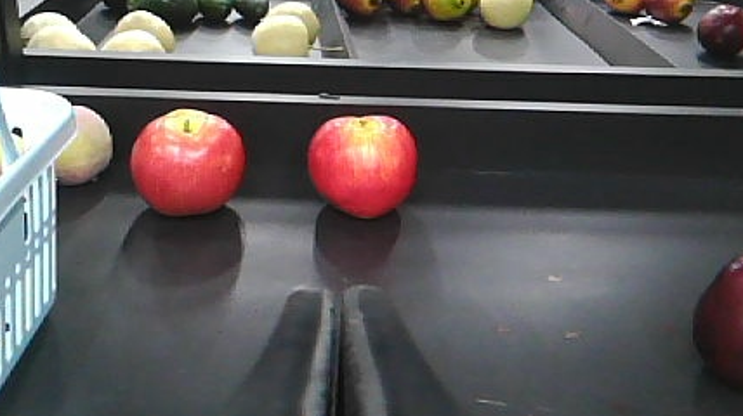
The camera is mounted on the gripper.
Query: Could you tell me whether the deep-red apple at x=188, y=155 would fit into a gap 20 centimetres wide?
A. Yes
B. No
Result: A
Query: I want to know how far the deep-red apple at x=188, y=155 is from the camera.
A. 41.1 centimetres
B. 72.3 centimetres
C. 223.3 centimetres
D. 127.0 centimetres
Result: B
